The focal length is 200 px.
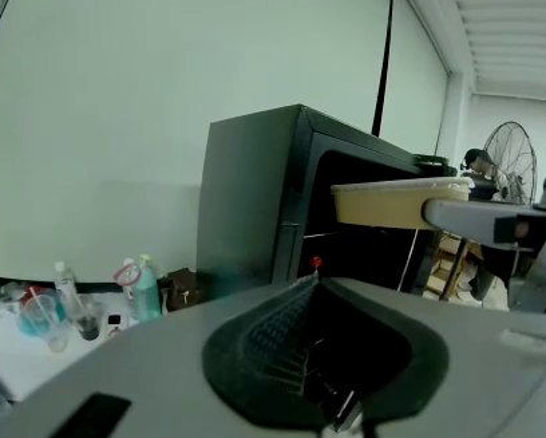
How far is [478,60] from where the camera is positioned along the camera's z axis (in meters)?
1.37

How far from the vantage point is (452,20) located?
90.8 cm

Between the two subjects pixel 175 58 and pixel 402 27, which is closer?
pixel 175 58

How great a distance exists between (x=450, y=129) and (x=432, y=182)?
2872 mm

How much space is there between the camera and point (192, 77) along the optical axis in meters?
0.53

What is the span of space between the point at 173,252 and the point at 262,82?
68.6 centimetres

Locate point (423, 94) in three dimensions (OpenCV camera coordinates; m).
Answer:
(1.418, -1.160, 1.345)

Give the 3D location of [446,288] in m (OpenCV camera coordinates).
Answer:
(1.040, 0.492, 0.978)

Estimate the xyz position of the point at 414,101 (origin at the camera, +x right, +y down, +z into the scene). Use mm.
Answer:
(1198, -990, 1267)

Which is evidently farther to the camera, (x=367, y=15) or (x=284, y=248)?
(x=367, y=15)

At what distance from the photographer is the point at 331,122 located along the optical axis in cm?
17.5

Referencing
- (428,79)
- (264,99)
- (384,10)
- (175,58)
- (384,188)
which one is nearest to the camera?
(384,188)

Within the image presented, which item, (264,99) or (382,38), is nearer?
(264,99)

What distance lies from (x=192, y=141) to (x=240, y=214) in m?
0.47

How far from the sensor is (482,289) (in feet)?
4.11

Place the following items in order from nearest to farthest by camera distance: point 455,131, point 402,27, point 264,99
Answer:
1. point 264,99
2. point 402,27
3. point 455,131

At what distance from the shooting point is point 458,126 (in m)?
1.71

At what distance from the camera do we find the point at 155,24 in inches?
16.15

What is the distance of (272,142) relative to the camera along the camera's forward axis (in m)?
0.19

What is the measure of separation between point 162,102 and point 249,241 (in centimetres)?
55.6

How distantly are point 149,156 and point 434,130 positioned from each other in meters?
2.67

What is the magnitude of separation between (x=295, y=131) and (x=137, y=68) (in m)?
0.62

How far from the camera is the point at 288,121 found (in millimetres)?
165
